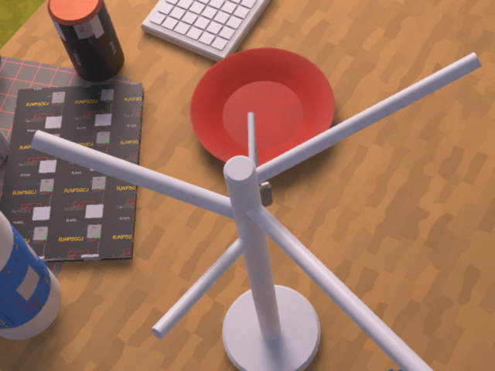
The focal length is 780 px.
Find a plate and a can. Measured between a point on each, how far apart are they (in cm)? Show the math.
Plate: at (265, 91), depth ~ 97.1 cm
Can: at (88, 38), depth ~ 92.4 cm
Offset in the image plane ~ 21.9 cm
Depth offset = 97.1 - 92.4 = 4.7 cm
Straight-line distance = sqrt(offset in the image plane**2 + depth offset**2) = sqrt(21.9**2 + 4.7**2) = 22.4 cm
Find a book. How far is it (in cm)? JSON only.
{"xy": [67, 192], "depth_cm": 91.9}
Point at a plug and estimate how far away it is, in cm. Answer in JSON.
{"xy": [266, 194], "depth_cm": 76.9}
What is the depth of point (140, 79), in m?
1.00
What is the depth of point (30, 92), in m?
0.99
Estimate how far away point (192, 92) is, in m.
0.98
